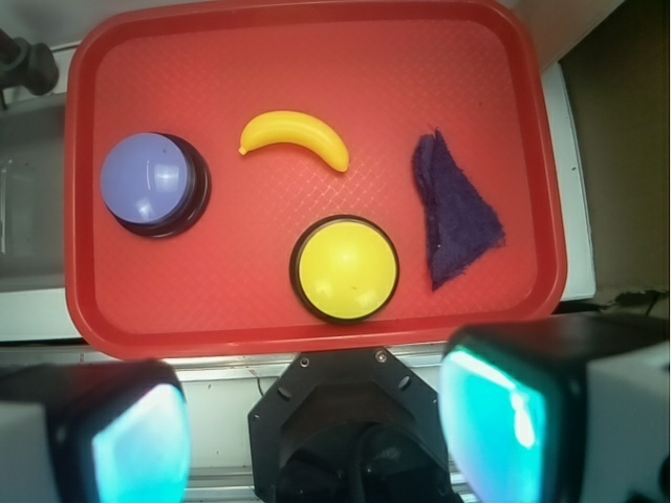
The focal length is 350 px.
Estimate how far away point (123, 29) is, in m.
0.287
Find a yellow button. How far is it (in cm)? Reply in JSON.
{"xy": [345, 268], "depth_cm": 25.2}
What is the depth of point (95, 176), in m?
0.287
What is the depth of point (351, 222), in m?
0.258
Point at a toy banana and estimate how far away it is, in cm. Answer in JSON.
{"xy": [296, 136], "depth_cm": 27.2}
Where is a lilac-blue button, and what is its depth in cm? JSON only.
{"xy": [149, 181], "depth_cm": 25.4}
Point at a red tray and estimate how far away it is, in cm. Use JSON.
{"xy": [262, 72], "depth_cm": 29.4}
